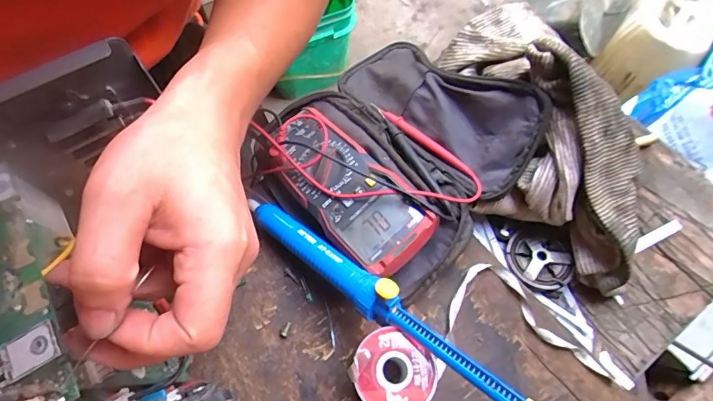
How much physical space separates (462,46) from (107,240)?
1.306ft

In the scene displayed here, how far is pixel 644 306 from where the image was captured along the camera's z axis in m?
0.411

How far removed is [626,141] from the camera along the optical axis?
14.57 inches

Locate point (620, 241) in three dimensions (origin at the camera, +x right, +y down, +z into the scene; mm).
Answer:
(224, 34, 365)

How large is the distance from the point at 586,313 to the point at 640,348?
53mm

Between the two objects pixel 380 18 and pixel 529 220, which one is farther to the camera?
pixel 380 18

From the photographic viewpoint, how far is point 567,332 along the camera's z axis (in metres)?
0.394

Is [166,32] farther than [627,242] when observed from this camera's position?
No

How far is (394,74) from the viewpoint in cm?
50.0

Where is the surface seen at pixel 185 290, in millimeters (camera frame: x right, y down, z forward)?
(-72, 38, 179)

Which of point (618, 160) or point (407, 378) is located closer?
point (407, 378)

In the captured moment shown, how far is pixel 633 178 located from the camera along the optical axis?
15.03 inches

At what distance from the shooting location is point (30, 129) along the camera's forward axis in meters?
0.288

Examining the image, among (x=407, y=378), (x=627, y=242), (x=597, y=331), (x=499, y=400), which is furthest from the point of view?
(x=597, y=331)

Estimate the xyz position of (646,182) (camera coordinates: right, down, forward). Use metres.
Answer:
(0.311, -0.020, 0.461)

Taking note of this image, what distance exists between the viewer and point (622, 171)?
377mm

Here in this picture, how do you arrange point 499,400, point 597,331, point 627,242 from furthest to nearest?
1. point 597,331
2. point 627,242
3. point 499,400

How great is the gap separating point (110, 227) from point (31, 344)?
55 millimetres

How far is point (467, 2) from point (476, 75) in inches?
59.92

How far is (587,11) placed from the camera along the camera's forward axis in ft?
4.033

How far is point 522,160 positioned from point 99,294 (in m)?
0.348

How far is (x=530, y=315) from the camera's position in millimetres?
398

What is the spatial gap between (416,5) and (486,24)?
140.1 centimetres
